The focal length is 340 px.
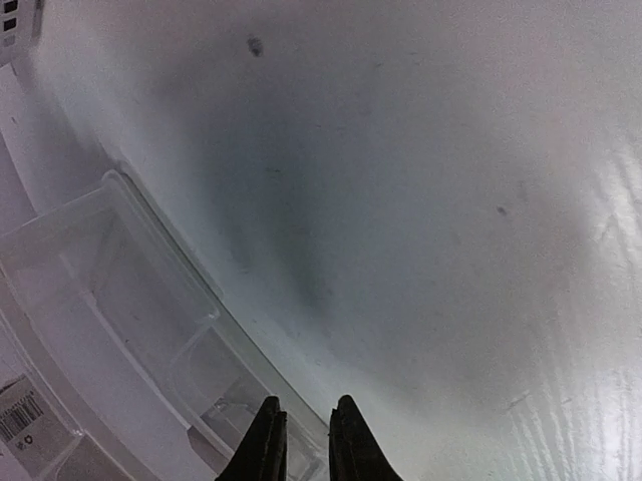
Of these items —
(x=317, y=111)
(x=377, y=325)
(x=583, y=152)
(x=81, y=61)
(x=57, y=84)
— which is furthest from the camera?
(x=57, y=84)

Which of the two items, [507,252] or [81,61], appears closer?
[507,252]

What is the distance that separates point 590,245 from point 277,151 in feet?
0.242

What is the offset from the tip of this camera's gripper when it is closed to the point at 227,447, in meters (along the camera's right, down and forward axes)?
(-0.031, 0.027, 0.015)

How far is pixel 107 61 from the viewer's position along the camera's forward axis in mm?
103

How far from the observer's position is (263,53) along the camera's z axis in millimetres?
71

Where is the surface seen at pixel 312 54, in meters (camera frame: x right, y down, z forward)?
(0.000, -0.038, 0.066)

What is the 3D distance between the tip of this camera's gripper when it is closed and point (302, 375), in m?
0.034

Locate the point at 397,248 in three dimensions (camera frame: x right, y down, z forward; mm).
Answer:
(20, 3, 77)

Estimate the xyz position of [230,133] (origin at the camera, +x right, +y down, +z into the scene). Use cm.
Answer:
(-2.2, -2.7, 8.8)

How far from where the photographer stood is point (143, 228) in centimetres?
12.8

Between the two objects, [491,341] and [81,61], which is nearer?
[491,341]

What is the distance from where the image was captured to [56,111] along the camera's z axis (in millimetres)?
148

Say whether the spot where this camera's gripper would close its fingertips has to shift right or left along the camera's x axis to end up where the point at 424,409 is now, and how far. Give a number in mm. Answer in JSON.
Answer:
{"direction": "right", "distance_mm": 38}

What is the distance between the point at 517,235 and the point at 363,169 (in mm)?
35

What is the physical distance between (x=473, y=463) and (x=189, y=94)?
16.0 centimetres

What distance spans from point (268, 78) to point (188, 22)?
0.032 m

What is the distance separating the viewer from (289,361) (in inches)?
4.99

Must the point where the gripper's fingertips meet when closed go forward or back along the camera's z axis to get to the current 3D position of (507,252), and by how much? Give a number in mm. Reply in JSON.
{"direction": "back", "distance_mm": 30}

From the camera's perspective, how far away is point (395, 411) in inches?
4.25

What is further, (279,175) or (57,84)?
(57,84)

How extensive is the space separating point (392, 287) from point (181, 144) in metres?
0.077

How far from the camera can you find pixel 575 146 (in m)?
0.047

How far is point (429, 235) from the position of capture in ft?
0.235

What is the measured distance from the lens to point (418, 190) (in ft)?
0.224

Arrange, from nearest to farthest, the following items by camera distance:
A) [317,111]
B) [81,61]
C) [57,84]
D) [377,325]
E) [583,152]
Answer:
[583,152]
[317,111]
[377,325]
[81,61]
[57,84]

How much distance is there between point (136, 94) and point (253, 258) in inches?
2.79
